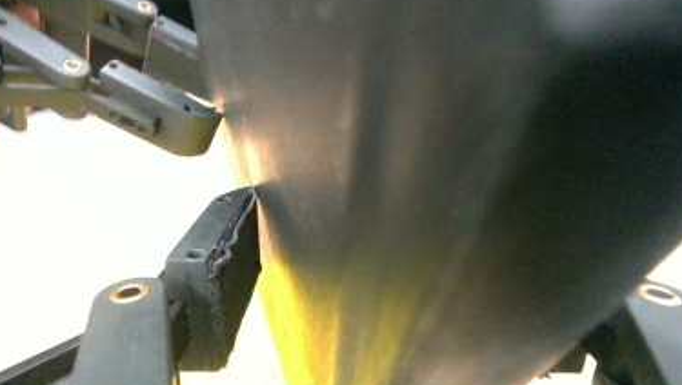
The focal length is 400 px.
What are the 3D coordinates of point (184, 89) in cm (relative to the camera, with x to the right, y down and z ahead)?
(-6.7, -4.4, 16.7)

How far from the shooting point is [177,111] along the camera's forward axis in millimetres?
131

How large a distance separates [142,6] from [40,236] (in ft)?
0.701

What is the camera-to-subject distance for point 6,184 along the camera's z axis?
31.4 centimetres

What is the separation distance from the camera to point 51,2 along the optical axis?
15.1 cm

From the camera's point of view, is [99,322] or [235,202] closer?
[99,322]

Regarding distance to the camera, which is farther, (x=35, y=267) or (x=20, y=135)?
(x=20, y=135)

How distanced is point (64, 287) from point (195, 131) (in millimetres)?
192

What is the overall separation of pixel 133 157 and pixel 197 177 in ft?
0.221

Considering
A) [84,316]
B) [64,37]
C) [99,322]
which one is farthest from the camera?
[84,316]

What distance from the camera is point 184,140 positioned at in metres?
0.139

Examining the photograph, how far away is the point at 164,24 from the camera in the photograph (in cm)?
15.5

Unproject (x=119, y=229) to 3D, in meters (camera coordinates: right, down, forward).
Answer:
(-0.165, 0.028, 0.288)

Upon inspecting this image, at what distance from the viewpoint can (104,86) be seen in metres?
0.127

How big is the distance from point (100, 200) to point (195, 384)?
175 mm

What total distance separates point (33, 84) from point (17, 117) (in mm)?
37

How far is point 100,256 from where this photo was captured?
27.0 centimetres

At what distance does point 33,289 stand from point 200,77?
7.88 inches

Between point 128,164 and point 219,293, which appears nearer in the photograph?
point 219,293

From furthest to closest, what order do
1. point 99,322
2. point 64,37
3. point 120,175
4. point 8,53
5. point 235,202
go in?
1. point 120,175
2. point 64,37
3. point 8,53
4. point 235,202
5. point 99,322

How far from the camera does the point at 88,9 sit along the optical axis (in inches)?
6.04

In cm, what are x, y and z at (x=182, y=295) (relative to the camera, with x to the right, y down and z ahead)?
(-2.8, 1.8, 6.9)

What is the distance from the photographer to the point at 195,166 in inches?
13.45
